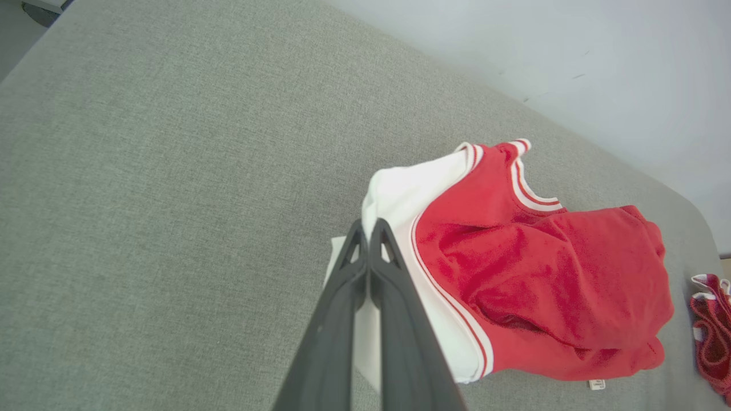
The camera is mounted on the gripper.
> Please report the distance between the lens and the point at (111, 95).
19.1 centimeters
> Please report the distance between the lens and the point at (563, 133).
36.7 centimeters
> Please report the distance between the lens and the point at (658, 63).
41.0 centimeters
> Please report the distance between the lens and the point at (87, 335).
15.2 centimeters
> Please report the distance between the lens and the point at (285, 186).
20.6 centimeters
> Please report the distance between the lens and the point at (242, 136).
20.9 centimeters
